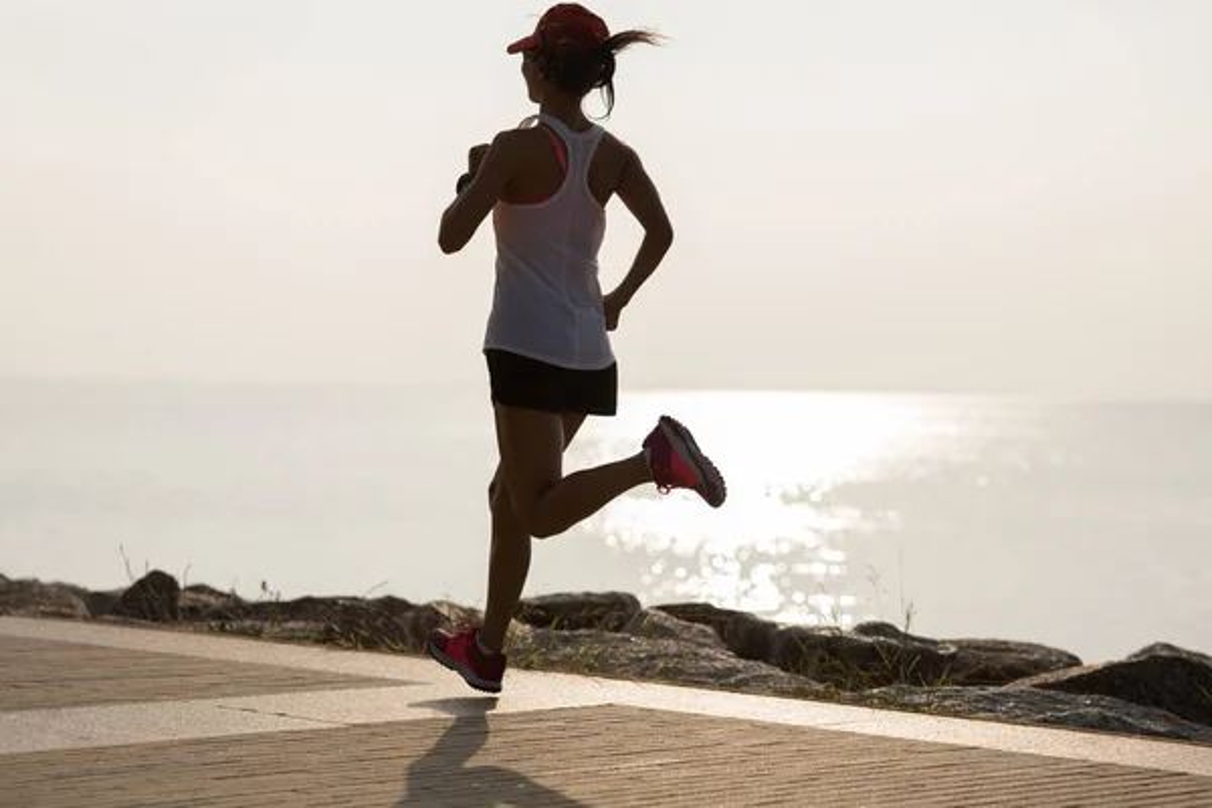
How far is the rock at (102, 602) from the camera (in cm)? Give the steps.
Endpoints: (84, 598), (120, 598)
True span ≈ 21.2 cm
Span in pixels = 120 - 84 = 36 px
Focal length ≈ 2290 px
Distance = focal length * true span / span in pixels = 2290 * 21.2 / 36 = 1348.6 cm
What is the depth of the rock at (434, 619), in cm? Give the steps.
Endpoints: (410, 644), (480, 610)
True span ≈ 36.8 cm
Span in pixels = sqrt((480 - 410)^2 + (644 - 610)^2) = 78 px
Distance = focal length * true span / span in pixels = 2290 * 36.8 / 78 = 1080.4 cm
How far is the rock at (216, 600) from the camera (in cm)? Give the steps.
Endpoints: (178, 604), (247, 604)
True span ≈ 35.5 cm
Span in pixels = 247 - 178 = 69 px
Distance = focal length * true span / span in pixels = 2290 * 35.5 / 69 = 1178.2 cm
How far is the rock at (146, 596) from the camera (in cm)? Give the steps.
Endpoints: (111, 609), (178, 609)
True span ≈ 34.1 cm
Span in pixels = 178 - 111 = 67 px
Distance = focal length * true span / span in pixels = 2290 * 34.1 / 67 = 1165.5 cm
